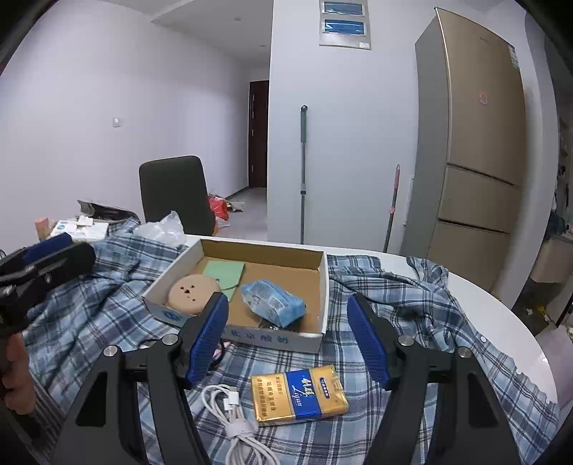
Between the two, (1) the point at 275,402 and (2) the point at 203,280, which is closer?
(1) the point at 275,402

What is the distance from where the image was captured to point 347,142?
1.21 m

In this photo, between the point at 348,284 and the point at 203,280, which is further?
the point at 348,284

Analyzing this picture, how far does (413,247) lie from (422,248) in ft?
0.51

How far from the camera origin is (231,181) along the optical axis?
3554mm

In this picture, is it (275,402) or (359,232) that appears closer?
(275,402)

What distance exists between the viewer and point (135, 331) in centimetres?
23.6

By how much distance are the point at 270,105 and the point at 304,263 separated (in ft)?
4.03

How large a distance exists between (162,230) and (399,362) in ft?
1.63

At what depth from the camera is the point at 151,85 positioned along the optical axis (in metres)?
1.42

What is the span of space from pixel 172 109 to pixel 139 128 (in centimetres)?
52.1

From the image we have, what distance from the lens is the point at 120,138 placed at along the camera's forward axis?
1.32m

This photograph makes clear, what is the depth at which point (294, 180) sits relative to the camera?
1.39 meters

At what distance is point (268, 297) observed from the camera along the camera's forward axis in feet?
0.84

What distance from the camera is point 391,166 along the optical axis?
1.20 meters

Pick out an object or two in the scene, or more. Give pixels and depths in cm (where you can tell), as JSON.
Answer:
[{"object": "table", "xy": [499, 307]}, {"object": "box", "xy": [324, 286], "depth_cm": 30.1}]

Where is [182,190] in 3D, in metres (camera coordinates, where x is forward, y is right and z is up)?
(1.022, -0.526, 0.249)

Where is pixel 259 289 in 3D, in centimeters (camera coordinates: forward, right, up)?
(27.2, -3.2, -6.3)
